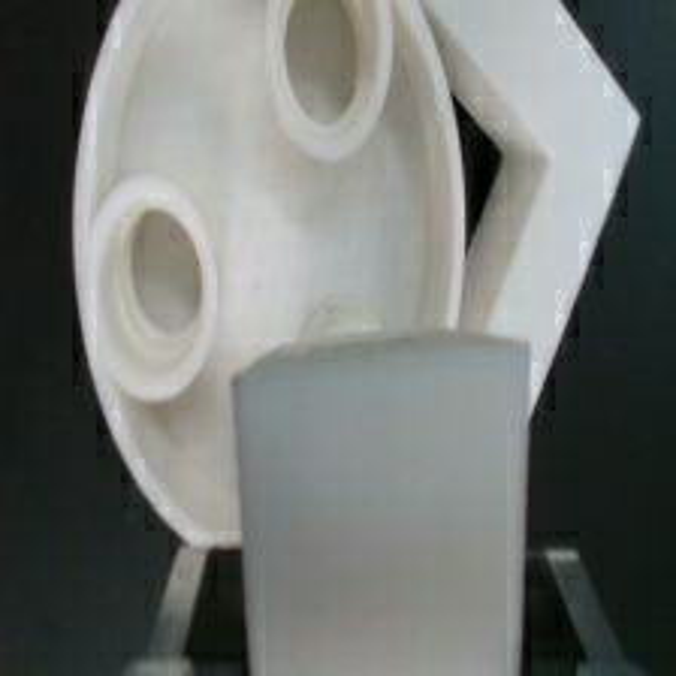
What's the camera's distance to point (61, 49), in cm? About 13.9 centimeters from the camera.
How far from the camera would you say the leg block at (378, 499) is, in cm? The leg block at (378, 499) sits about 6.7 centimeters away.
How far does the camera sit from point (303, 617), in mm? Close to 68 millimeters.
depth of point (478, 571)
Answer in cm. Roughly 6.8 centimeters from the viewpoint.
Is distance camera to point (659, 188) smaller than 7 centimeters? No
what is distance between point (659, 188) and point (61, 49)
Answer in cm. Close to 19.5 centimeters.
